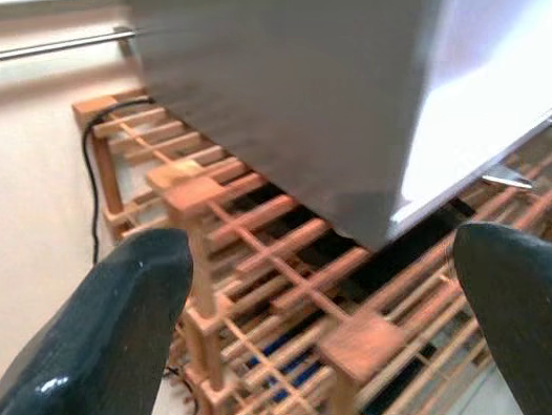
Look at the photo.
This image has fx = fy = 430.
The camera is separated from point (462, 133) by 43 centimetres.
The distance from the camera to point (120, 74) is 59 centimetres.
Going straight from point (474, 260) to point (462, 133) covers 38 centimetres.
Subtracting the depth of point (103, 308) from that of point (474, 260) gives 3 centimetres.
The distance from the camera to point (117, 86) is 60 centimetres.
